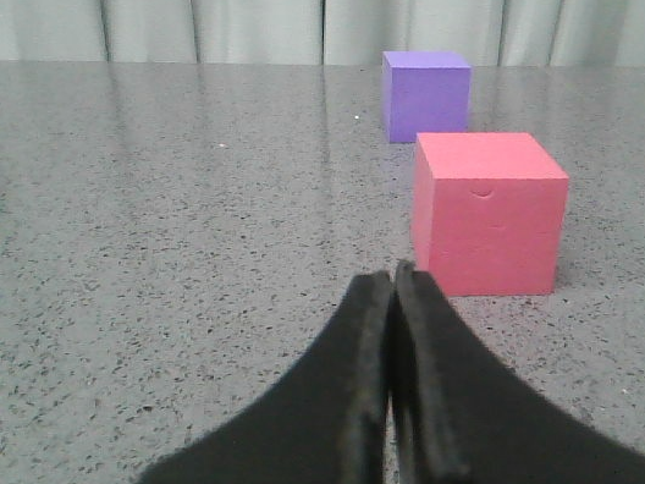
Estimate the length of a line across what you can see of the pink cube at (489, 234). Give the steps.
Actual size ≈ 7.9 cm
Opposite edges: (489, 133), (489, 293)
Size in pixels = 293 - 133 = 160 px
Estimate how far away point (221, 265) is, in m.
0.296
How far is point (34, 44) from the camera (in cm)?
66.1
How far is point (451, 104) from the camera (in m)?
0.456
